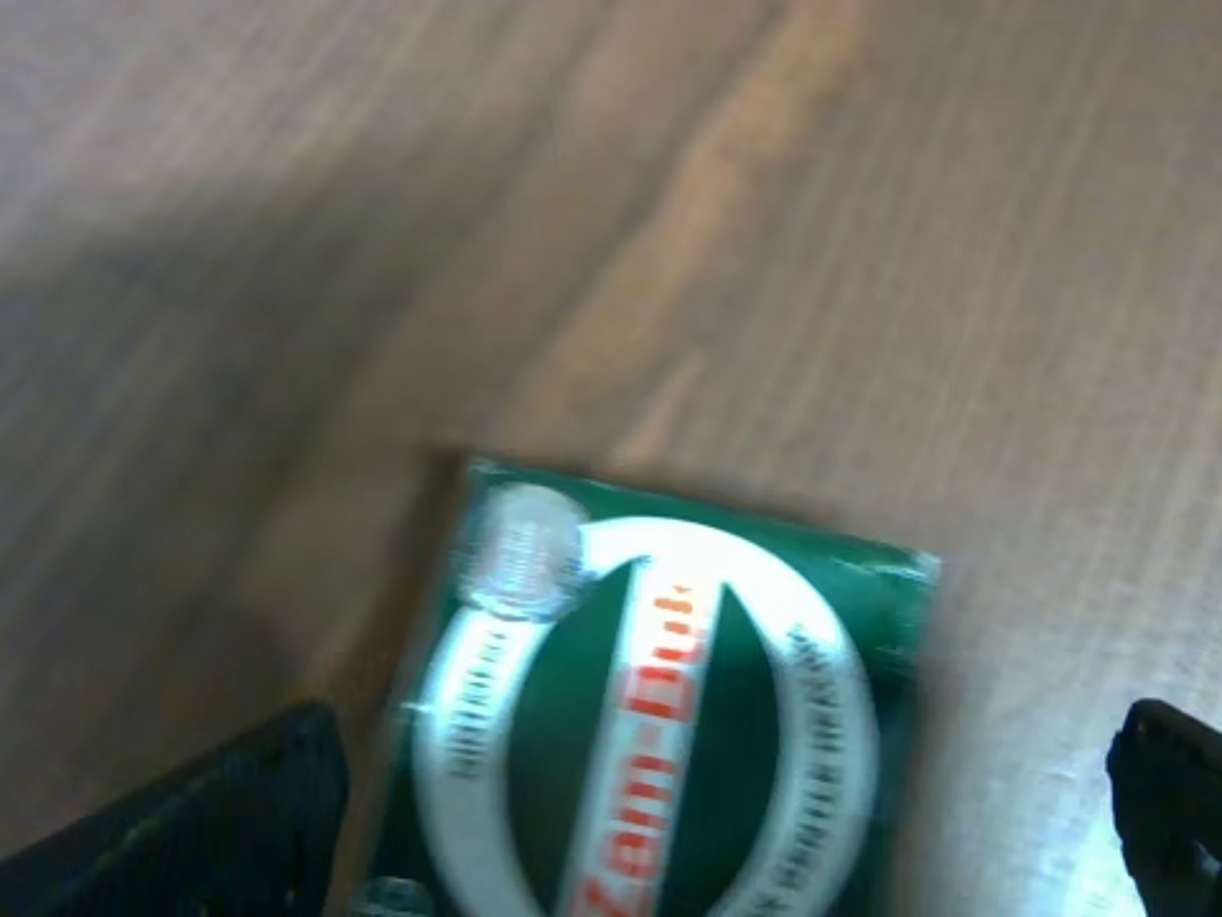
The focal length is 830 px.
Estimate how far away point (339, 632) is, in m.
0.131
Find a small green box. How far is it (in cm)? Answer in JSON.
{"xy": [653, 709], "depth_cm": 10.4}
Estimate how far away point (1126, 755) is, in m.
0.094
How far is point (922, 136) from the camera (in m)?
0.154
